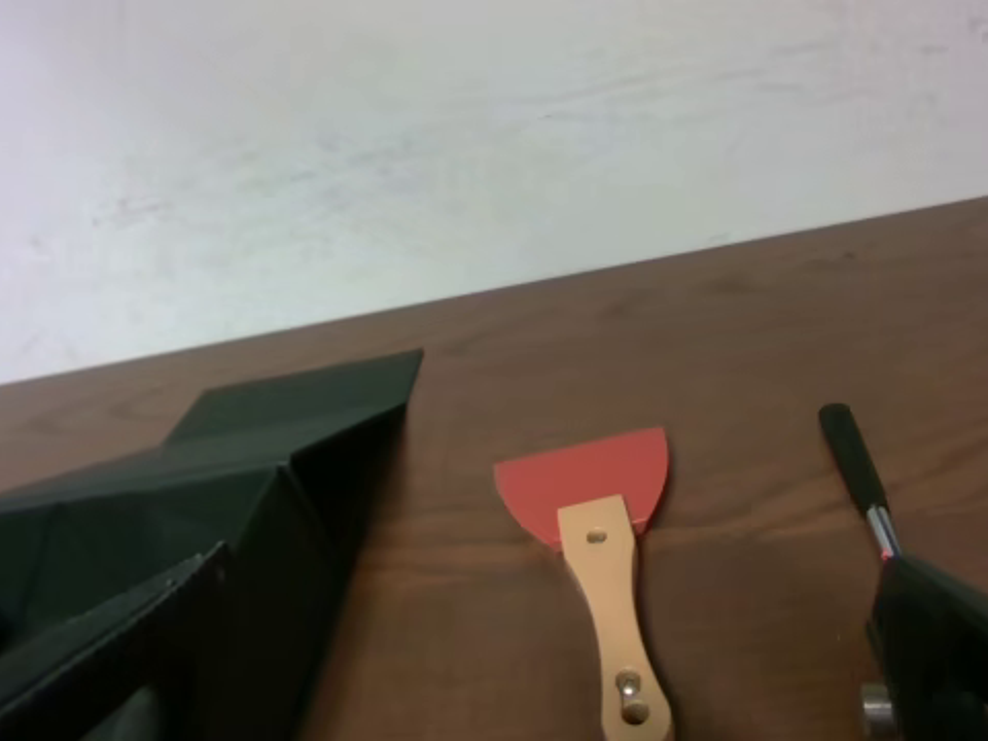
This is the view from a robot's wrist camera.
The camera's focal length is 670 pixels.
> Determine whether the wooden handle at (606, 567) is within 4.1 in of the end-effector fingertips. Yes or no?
No
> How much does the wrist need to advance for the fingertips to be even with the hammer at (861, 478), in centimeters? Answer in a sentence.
The remaining forward travel before the fingers are even with the hammer at (861, 478) is 19.8 cm.
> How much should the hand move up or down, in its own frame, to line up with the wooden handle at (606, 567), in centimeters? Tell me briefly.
Move the gripper 13.4 cm down.
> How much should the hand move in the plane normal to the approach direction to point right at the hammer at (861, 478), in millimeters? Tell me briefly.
Move 149 mm right and 110 mm down.
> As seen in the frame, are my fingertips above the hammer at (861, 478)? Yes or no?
No.
